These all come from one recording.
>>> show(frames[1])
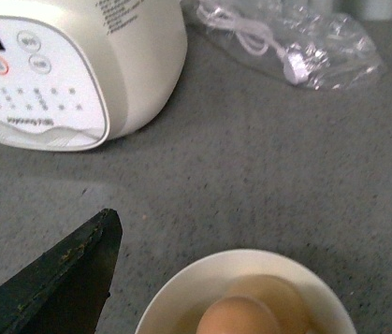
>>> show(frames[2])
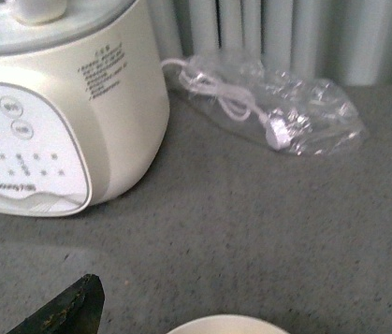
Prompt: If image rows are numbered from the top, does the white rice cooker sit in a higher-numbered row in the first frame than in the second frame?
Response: no

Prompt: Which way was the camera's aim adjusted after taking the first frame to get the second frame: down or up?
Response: up

